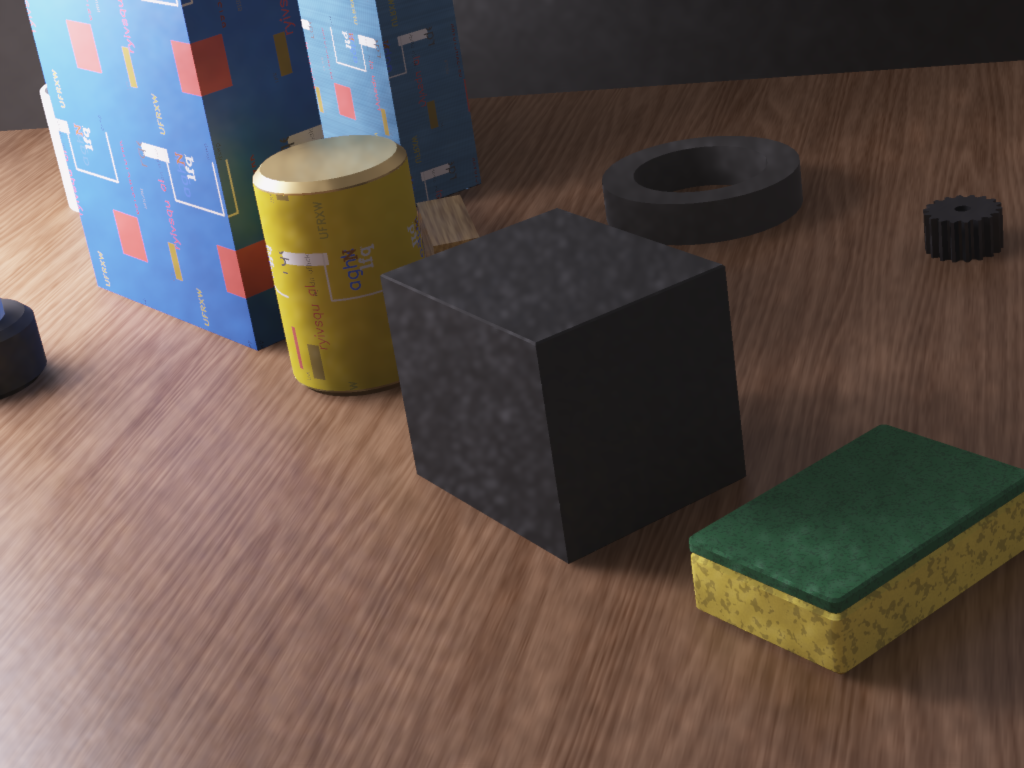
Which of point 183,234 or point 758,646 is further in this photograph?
point 183,234

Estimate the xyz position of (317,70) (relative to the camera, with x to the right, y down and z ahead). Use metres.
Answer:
(-0.123, -0.199, 1.173)

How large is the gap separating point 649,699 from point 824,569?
7.5 centimetres

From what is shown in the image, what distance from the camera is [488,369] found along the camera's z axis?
2.359ft

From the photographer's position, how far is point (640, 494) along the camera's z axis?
2.405ft

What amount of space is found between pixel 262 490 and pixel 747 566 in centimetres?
25.9

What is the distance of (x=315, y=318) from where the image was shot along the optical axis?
875 mm

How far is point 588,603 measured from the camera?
2.279ft

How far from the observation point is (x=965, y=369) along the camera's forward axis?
2.710 ft

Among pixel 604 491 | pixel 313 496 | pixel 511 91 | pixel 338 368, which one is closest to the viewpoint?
pixel 604 491

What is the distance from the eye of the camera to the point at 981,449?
758 mm

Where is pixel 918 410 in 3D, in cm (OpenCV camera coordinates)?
(17.5, 1.1, 79.7)

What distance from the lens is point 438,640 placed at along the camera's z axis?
0.686 m

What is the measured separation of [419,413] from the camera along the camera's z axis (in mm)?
784

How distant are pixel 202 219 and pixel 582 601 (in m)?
0.356

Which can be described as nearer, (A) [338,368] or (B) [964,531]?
(B) [964,531]

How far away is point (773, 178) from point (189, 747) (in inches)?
20.06
